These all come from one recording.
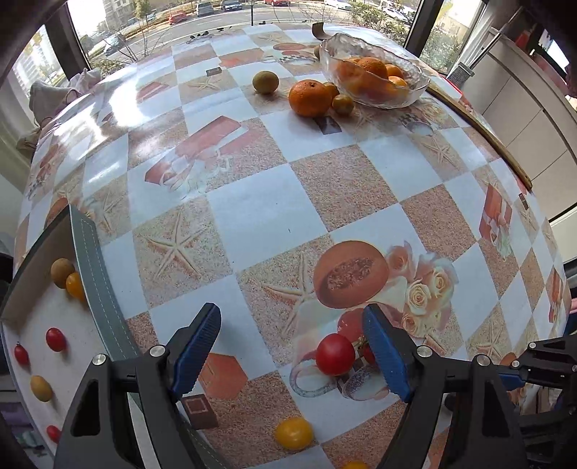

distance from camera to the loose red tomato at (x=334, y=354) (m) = 0.105
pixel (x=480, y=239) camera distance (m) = 0.153
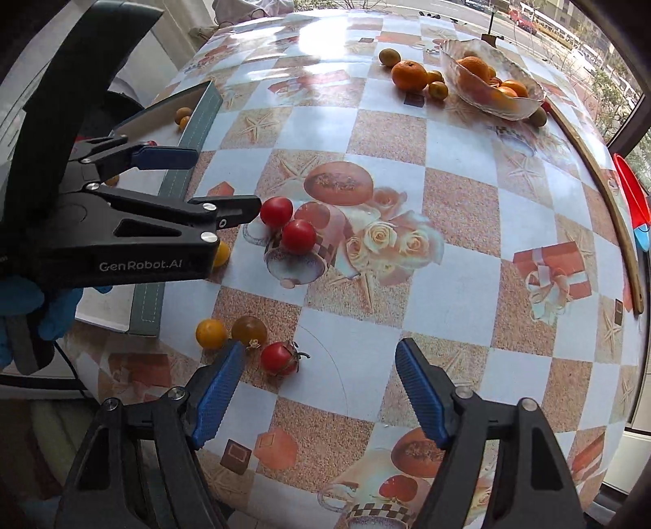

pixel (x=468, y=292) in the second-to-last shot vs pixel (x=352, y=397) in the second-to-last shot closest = pixel (x=352, y=397) in the second-to-last shot
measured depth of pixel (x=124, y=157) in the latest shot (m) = 0.114
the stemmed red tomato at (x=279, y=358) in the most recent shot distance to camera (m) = 0.139
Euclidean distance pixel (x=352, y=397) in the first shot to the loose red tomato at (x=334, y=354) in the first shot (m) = 0.042
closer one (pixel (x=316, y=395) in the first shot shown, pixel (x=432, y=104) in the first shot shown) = pixel (x=316, y=395) in the first shot shown
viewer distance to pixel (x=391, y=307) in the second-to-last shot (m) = 0.132
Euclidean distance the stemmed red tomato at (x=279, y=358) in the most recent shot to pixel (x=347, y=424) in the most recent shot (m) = 0.062
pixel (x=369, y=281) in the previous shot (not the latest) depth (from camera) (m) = 0.137
